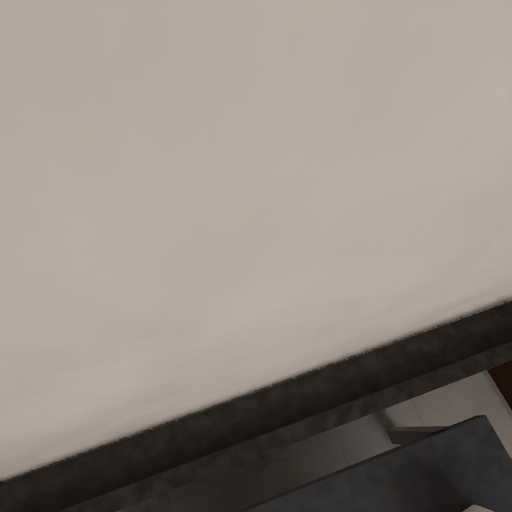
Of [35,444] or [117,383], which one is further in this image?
[35,444]

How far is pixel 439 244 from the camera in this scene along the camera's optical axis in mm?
399

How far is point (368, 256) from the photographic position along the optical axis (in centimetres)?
35.6

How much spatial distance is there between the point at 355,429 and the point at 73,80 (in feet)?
5.898

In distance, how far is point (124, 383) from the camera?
0.486m

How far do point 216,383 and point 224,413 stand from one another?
39.6 cm

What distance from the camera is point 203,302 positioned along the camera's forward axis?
31.9cm

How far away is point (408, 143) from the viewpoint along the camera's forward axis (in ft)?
0.673

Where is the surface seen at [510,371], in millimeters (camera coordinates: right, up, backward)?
(1151, -522, -1544)

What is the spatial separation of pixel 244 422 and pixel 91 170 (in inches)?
42.32

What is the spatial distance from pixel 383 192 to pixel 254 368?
0.579 meters

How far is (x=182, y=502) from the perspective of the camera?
4.890 ft

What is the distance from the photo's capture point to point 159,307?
29.6 centimetres

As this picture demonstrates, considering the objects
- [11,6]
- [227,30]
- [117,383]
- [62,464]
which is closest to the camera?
[11,6]

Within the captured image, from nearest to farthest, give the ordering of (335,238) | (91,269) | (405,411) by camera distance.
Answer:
1. (91,269)
2. (335,238)
3. (405,411)

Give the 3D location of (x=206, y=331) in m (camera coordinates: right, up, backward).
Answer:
(-0.058, -0.088, -0.399)

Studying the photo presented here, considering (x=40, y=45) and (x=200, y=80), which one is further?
(x=200, y=80)

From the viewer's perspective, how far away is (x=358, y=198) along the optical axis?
24.3 cm

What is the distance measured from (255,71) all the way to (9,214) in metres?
0.125

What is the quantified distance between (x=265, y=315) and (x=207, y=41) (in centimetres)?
33.8

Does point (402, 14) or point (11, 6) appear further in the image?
point (402, 14)

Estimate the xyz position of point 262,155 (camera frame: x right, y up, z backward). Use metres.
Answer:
(0.003, 0.051, -0.173)

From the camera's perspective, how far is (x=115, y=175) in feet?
0.505
